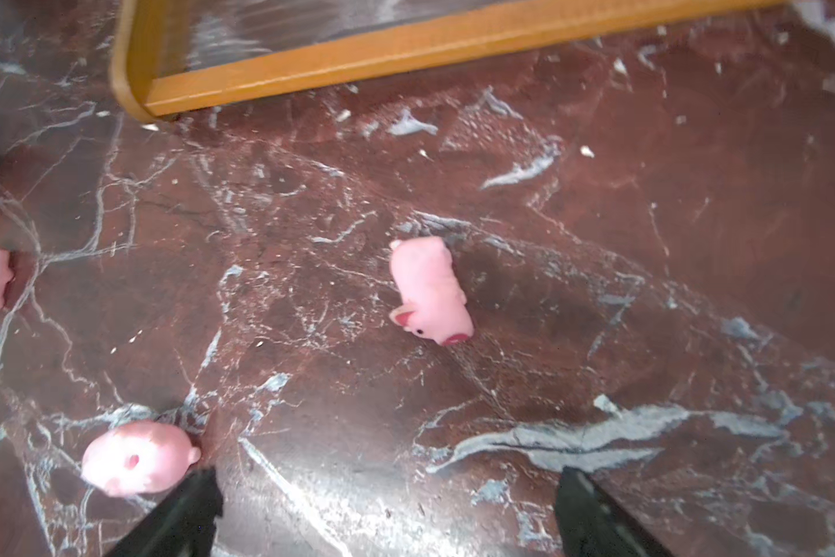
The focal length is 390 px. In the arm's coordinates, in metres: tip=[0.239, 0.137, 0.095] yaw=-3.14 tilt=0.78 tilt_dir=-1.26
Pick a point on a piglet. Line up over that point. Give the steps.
Piglet: at (434, 315)
Going straight down, the gripper lands at: (439, 440)
Gap right in the picture ≈ 0.004 m
Gap up in the picture ≈ 0.047 m
Picture right, in the arm's axes = (cos(yaw), sin(yaw)) = (cos(-3.14), sin(-3.14)) = (-1.000, -0.002)
Picture up, in the arm's axes = (-sin(yaw), cos(yaw)) = (0.002, -1.000)
Move = gap right × picture right + gap up × picture up = 0.004 × (-1.000, -0.002) + 0.047 × (0.002, -1.000) = (-0.004, -0.047) m
New position = tip + move = (0.239, 0.137) + (-0.004, -0.047) = (0.235, 0.090) m
Length of the move = √((-0.004)² + (-0.047)²) = 0.047 m
Lined up before moving (within 0.02 m)? 0.047 ≥ 0.02, so no
